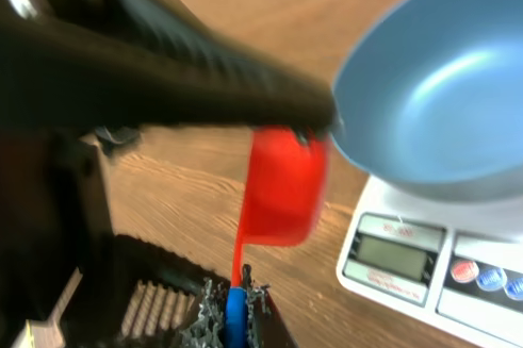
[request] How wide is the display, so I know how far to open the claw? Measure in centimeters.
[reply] 1.9
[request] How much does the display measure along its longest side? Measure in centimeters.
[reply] 4.8
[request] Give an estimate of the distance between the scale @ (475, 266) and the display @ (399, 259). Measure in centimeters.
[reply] 4.7
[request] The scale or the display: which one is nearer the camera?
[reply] scale
